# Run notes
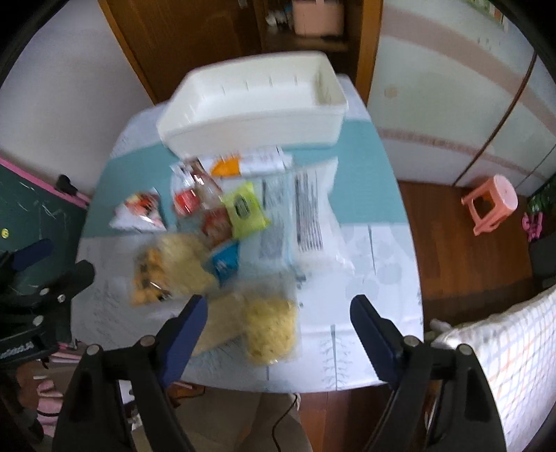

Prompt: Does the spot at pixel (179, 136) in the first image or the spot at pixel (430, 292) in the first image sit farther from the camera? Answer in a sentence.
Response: Of the spot at pixel (179, 136) in the first image and the spot at pixel (430, 292) in the first image, the more distant from the viewpoint is the spot at pixel (430, 292) in the first image.

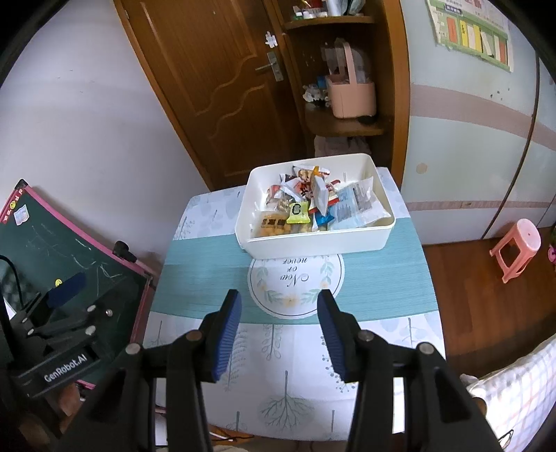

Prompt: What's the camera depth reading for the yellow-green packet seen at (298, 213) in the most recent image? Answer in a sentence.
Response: The scene depth at the yellow-green packet seen at (298, 213) in the most recent image is 45.3 centimetres.

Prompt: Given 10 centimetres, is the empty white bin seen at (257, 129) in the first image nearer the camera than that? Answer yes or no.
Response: No

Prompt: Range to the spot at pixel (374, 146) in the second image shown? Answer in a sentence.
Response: Relative to the camera, the spot at pixel (374, 146) in the second image shown sits at a depth of 83.6 centimetres.

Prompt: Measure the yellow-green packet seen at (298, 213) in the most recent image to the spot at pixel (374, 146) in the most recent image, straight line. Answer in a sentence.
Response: The 3D distance between the yellow-green packet seen at (298, 213) in the most recent image and the spot at pixel (374, 146) in the most recent image comes to 66.0 centimetres.

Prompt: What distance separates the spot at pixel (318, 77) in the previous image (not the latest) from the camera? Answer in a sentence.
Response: Relative to the camera, the spot at pixel (318, 77) in the previous image (not the latest) sits at a depth of 38.2 centimetres.

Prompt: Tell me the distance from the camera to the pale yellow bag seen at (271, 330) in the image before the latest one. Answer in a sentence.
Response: The camera sees the pale yellow bag seen at (271, 330) in the image before the latest one at a depth of 20.5 centimetres.

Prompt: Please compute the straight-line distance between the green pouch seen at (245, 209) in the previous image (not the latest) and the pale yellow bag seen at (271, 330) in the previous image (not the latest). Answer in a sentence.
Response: The real-world distance between the green pouch seen at (245, 209) in the previous image (not the latest) and the pale yellow bag seen at (271, 330) in the previous image (not the latest) is approximately 14.1 centimetres.

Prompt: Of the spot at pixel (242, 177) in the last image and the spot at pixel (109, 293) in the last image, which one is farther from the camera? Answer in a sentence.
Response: Ranking the spot at pixel (109, 293) in the last image and the spot at pixel (242, 177) in the last image by depth, the farther comes out as the spot at pixel (242, 177) in the last image.

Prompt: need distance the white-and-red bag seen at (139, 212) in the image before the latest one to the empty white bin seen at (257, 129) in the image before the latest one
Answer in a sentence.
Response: distance from the white-and-red bag seen at (139, 212) in the image before the latest one to the empty white bin seen at (257, 129) in the image before the latest one is roughly 21.9 centimetres

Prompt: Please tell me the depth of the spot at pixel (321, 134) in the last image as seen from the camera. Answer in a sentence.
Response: Looking through the camera, the spot at pixel (321, 134) in the last image is about 69.4 centimetres away.

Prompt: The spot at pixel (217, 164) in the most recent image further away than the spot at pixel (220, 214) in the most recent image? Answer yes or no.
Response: Yes

